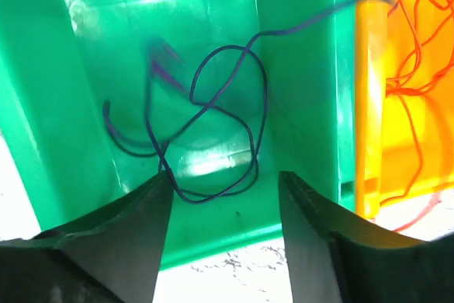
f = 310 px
### Turned upside down by a half turn, would the image show the green bin seen at (76, 15) in its left half? Return JSON.
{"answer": "no"}

### From which side should air be blown at the yellow plastic bin seen at (450, 116) to move it away from the photo's middle, right or left? Return JSON.
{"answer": "left"}

